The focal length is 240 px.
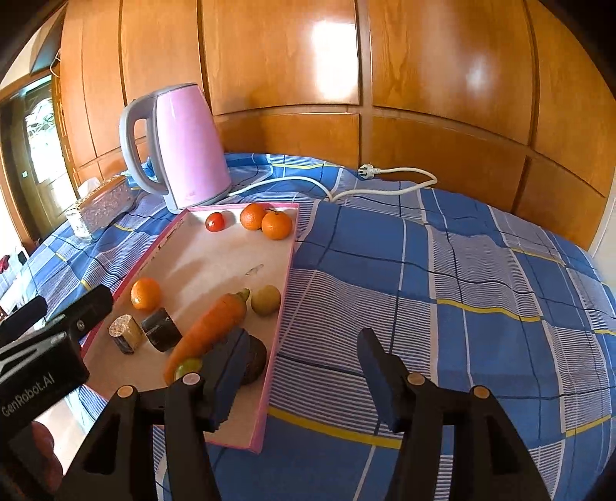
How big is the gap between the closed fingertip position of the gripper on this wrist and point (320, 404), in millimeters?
68

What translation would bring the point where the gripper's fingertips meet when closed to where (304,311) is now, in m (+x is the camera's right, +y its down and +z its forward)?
(0.001, 0.003, 0.093)

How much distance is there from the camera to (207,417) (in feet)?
0.193

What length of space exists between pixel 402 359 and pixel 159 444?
21.2 cm

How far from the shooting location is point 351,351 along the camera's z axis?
187 mm

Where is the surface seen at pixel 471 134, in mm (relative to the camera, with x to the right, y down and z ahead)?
(344, -273, 330)

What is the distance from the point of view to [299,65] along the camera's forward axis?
355mm

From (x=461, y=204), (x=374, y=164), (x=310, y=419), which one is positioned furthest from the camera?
(x=374, y=164)

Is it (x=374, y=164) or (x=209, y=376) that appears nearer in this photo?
(x=209, y=376)

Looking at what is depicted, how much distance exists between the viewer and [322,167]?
47.3 cm

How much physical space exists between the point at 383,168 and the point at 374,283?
324mm

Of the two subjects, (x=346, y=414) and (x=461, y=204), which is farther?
(x=461, y=204)

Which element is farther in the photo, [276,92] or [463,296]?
[276,92]

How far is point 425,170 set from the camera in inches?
16.53

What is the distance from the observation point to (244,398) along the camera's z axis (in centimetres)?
15.4

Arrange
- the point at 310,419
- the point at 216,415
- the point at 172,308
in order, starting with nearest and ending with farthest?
the point at 216,415, the point at 310,419, the point at 172,308

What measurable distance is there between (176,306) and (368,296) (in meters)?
0.202

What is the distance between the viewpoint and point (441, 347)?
7.16 inches

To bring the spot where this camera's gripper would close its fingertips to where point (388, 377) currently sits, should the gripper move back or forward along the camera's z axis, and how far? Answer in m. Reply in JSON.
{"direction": "back", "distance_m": 0.053}

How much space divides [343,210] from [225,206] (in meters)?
0.175

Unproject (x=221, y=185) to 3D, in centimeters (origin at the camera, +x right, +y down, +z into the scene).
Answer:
(-15.2, -15.6, 40.9)

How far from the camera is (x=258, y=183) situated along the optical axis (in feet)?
1.448

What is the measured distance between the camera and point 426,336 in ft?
0.633

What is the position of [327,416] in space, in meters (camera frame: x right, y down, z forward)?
(0.018, 0.105, 0.145)

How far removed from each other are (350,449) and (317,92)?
553 mm

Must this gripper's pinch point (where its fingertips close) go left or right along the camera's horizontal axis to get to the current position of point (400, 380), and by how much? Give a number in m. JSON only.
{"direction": "right", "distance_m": 0.034}

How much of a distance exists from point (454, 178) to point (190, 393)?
54.9 centimetres
